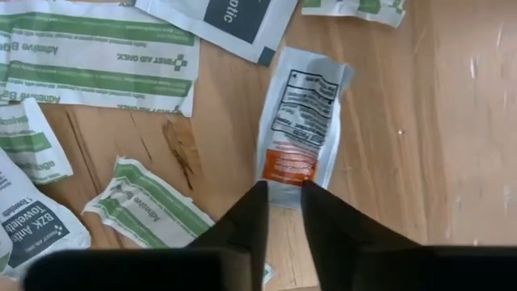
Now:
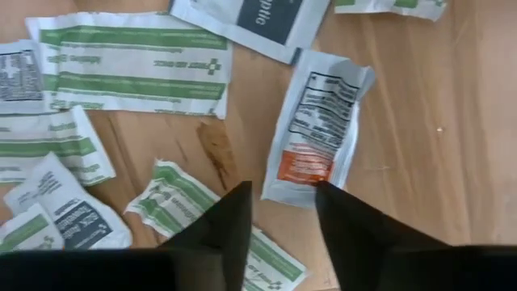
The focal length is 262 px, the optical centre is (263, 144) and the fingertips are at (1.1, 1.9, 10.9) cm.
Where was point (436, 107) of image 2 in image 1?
[397, 111]
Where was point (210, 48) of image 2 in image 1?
[176, 44]
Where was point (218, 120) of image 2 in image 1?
[184, 118]
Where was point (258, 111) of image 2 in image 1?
[225, 109]
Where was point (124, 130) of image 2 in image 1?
[83, 126]
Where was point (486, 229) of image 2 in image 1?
[441, 229]
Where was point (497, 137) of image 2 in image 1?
[451, 140]
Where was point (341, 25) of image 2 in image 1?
[308, 26]
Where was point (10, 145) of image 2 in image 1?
out of view
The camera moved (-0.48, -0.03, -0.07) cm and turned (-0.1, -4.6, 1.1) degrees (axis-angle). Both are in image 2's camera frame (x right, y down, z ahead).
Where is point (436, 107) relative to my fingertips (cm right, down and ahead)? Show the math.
In image 1: (397, 111)
Lens distortion: small
Without the rotation = (397, 111) rotated by (0.1, 4.6, -1.1) degrees = (424, 106)
Parallax in x = 424 - 436 = -12 px
Pixels from centre = 424 - 263 = 161 px
Depth = (focal length * move right - pixels from centre * move ahead) / parallax = (262 * (-0.48) - 161 * (-0.07)) / (-12) = (-125.76 - (-11.27)) / (-12) = -114.49 / (-12) = 9.5 cm
Right of the camera = (x - centre x) * depth / focal length = (436 - 263) * 9.5 / 262 = 6.3 cm
Down from the camera = (y - centre y) * depth / focal length = (107 - 144) * 9.5 / 262 = -1.3 cm
Offset = (right, down, depth) - fingertips = (6.3, -1.3, 9.5) - (1.1, 1.9, 10.9) = (5.2, -3.2, -1.4) cm
Between the fingers? no
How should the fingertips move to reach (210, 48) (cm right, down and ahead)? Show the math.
In image 1: (176, 44)
Lens distortion: small
Without the rotation = (176, 44) rotated by (0.1, 4.6, -1.1) degrees = (197, 47)
Parallax in x = 197 - 210 = -13 px
Pixels from centre = 197 - 263 = -66 px
Depth = (focal length * move right - pixels from centre * move ahead) / parallax = (262 * (-0.48) - (-66) * (-0.07)) / (-13) = (-125.76 - 4.62) / (-13) = -130.38 / (-13) = 10.0 cm
Right of the camera = (x - centre x) * depth / focal length = (210 - 263) * 10.0 / 262 = -2.0 cm
Down from the camera = (y - centre y) * depth / focal length = (48 - 144) * 10.0 / 262 = -3.7 cm
Offset = (right, down, depth) - fingertips = (-2.0, -3.7, 10.0) - (1.1, 1.9, 10.9) = (-3.1, -5.6, -0.9) cm
Between the fingers? no
